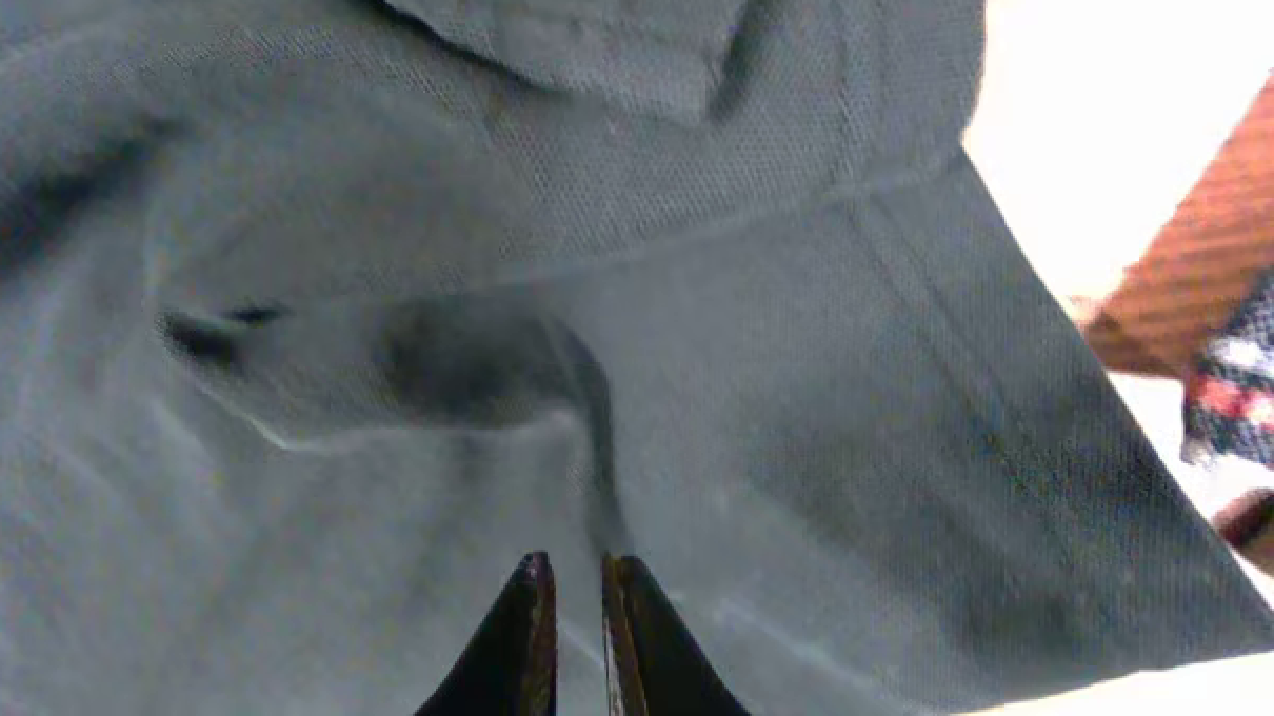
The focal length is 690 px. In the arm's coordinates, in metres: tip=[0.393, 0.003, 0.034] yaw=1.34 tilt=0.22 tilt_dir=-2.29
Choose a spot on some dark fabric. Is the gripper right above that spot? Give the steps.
Dark fabric: at (415, 304)
Going straight down, the gripper lands at: (634, 449)
Gap right in the picture ≈ -0.044 m
Gap up in the picture ≈ 0.027 m
Picture right, in the arm's axes = (cos(yaw), sin(yaw)) = (cos(1.34), sin(1.34)) = (0.229, 0.973)
Picture up, in the arm's axes = (-sin(yaw), cos(yaw)) = (-0.973, 0.229)
Move = gap right × picture right + gap up × picture up = -0.044 × (0.229, 0.973) + 0.027 × (-0.973, 0.229) = (-0.036, -0.037) m
Target = tip + move = (0.393, 0.003) + (-0.036, -0.037) = (0.357, -0.034) m
Distance to move = √((-0.036)² + (-0.037)²) = 0.052 m
Lined up (within 0.02 m)? 0.052 ≥ 0.02, so no
